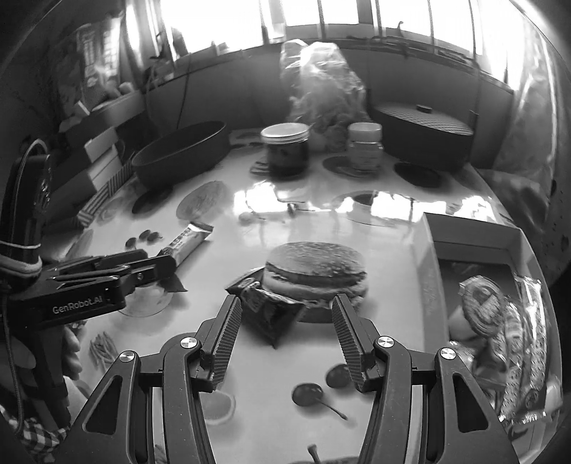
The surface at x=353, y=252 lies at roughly 8 inches from the camera.
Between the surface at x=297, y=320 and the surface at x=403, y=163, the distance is 12 inches.
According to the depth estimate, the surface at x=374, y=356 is 3 inches from the camera.
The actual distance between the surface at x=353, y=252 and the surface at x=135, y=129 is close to 27 inches.
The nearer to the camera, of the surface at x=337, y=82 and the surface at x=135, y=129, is the surface at x=337, y=82.
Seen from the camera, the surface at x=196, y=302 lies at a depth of 7 inches.
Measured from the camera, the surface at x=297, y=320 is 6 inches away.
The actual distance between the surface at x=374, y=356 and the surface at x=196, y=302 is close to 6 inches.
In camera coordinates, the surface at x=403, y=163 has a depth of 12 inches.
